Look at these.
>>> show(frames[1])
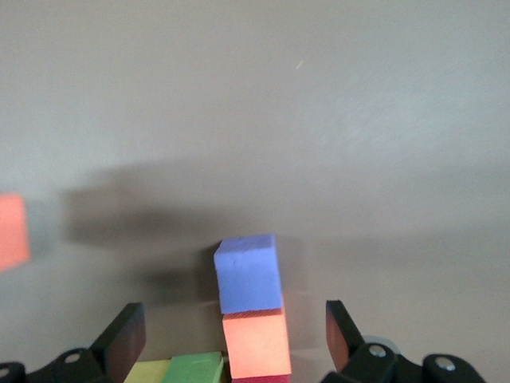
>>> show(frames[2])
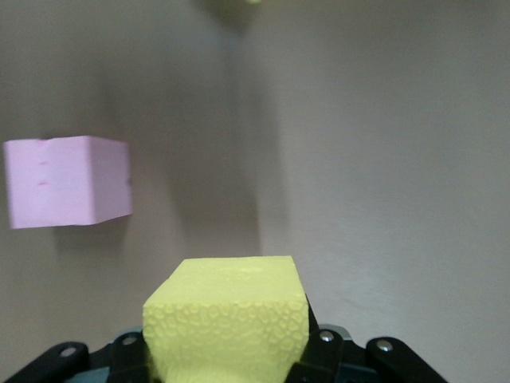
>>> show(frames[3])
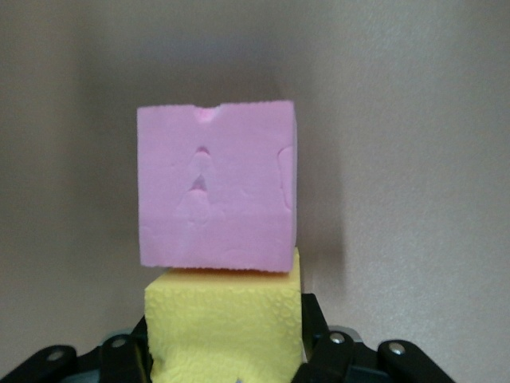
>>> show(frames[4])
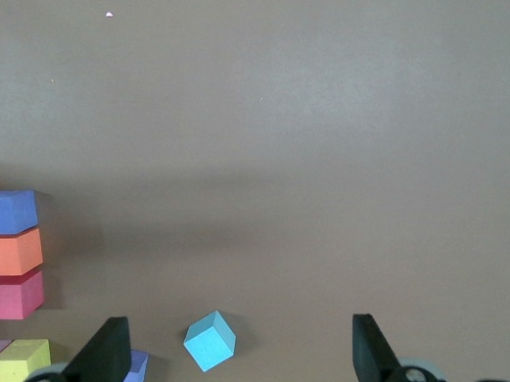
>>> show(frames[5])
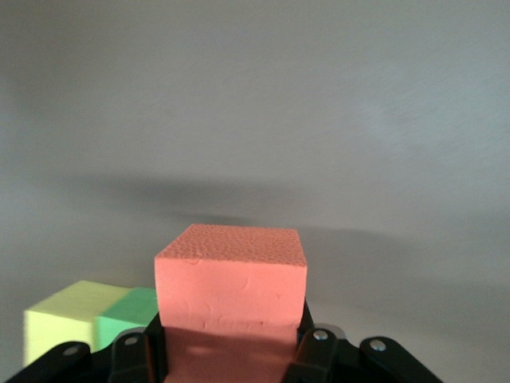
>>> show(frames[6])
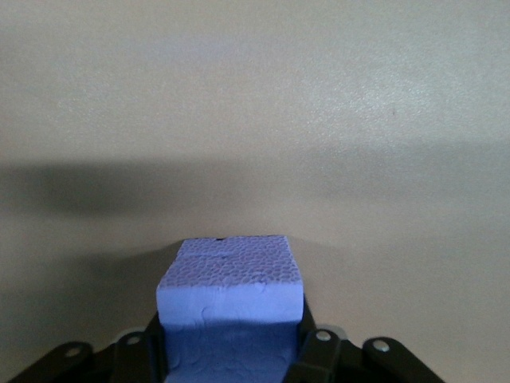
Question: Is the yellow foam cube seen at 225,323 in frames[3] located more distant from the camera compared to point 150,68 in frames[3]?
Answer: no

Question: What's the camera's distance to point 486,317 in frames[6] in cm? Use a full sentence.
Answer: The estimated depth of point 486,317 in frames[6] from the camera is 19 cm.

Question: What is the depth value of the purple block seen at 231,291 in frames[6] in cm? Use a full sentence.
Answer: The purple block seen at 231,291 in frames[6] appears at a camera distance of 12 cm.

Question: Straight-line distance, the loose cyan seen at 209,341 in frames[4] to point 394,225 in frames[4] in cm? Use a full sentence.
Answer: The distance separating the loose cyan seen at 209,341 in frames[4] and point 394,225 in frames[4] is roughly 36 cm.

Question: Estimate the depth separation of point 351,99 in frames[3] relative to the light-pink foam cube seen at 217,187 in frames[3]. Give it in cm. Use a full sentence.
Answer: The range offset of point 351,99 in frames[3] beyond the light-pink foam cube seen at 217,187 in frames[3] is 5 cm.

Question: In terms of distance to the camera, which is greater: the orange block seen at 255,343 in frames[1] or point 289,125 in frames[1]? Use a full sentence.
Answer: Depth comparison of the orange block seen at 255,343 in frames[1] and point 289,125 in frames[1]: the farther is point 289,125 in frames[1].

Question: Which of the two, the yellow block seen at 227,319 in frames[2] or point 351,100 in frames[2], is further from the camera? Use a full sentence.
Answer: Comparing point 351,100 in frames[2] and the yellow block seen at 227,319 in frames[2], the more distant object is point 351,100 in frames[2].

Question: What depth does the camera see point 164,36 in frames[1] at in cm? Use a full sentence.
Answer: Point 164,36 in frames[1] appears at a camera distance of 34 cm.

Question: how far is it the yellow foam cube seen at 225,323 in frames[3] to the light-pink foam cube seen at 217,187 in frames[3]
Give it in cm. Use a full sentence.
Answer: In the real scene, the yellow foam cube seen at 225,323 in frames[3] and the light-pink foam cube seen at 217,187 in frames[3] are separated by 5 cm, point to point.

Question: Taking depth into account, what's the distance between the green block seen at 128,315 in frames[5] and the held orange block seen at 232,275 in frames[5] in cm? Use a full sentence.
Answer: The segment joining the green block seen at 128,315 in frames[5] and the held orange block seen at 232,275 in frames[5] has a length of 18 cm.

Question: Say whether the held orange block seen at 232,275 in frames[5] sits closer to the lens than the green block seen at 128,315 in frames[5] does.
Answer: yes

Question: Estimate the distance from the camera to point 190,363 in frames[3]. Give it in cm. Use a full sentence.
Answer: The camera sees point 190,363 in frames[3] at a depth of 11 cm.

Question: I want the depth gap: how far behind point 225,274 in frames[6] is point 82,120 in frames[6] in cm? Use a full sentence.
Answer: The depth offset of point 82,120 in frames[6] relative to point 225,274 in frames[6] is 3 cm.

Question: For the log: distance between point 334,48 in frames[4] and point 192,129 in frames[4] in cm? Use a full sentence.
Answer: The direct distance between point 334,48 in frames[4] and point 192,129 in frames[4] works out to 26 cm.

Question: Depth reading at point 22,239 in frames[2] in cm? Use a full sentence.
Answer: In camera coordinates, point 22,239 in frames[2] has a depth of 28 cm.

